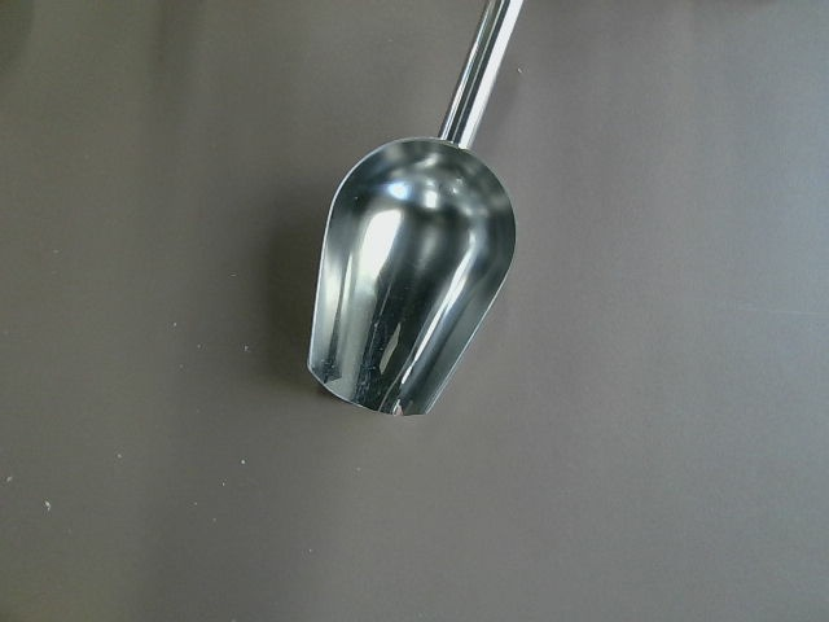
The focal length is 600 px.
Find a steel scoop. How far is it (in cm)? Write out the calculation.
Location: (419, 245)
Edges: (339, 188), (513, 217)
Size in the image = √((513 - 339)² + (217 - 188)²) = 176 px
True size ≈ 8.9 cm
Distance = focal length · true size / size in the image = 600 · 8.9 / 176 = 30.3 cm
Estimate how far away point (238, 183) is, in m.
0.347
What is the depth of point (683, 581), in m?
0.325
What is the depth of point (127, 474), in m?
0.336
